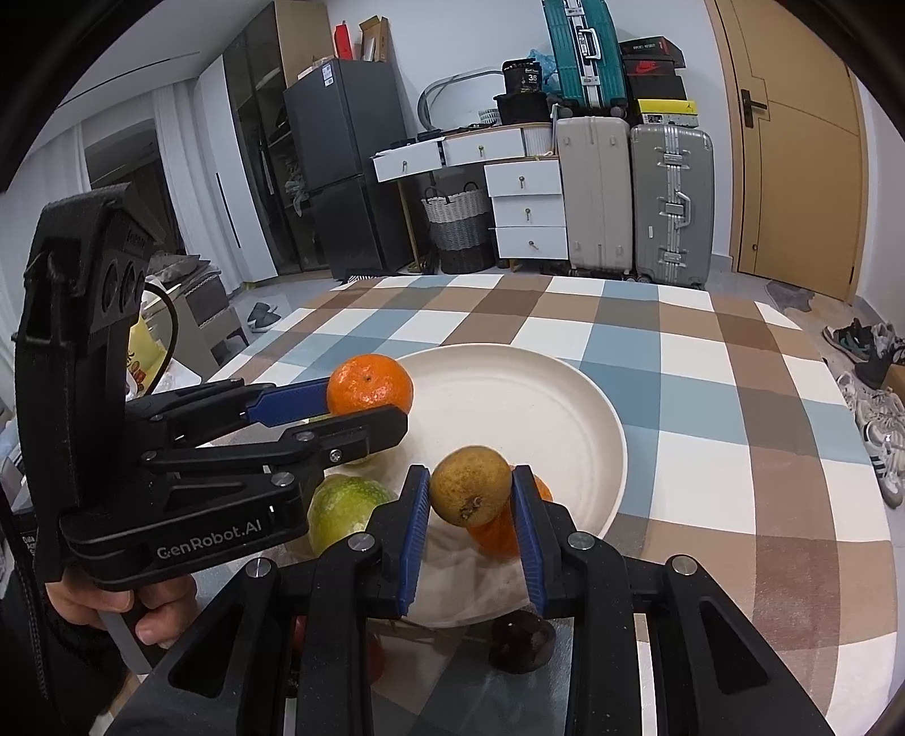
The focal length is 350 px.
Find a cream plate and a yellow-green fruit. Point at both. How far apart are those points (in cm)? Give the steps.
Cream plate: pixel (526, 405), depth ≈ 22.6 cm
Yellow-green fruit: pixel (473, 481), depth ≈ 10.6 cm
Difference across the image ≈ 4.1 cm
Depth difference = 22.6 - 10.6 = 12.0 cm
Total distance = sqrt(difference across the image^2 + depth difference^2) = sqrt(4.1^2 + 12.0^2) = 12.7 cm
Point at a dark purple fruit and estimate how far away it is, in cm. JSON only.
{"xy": [523, 640], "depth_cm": 10.3}
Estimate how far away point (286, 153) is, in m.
1.966
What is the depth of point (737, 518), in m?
0.135
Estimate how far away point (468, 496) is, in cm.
10.6
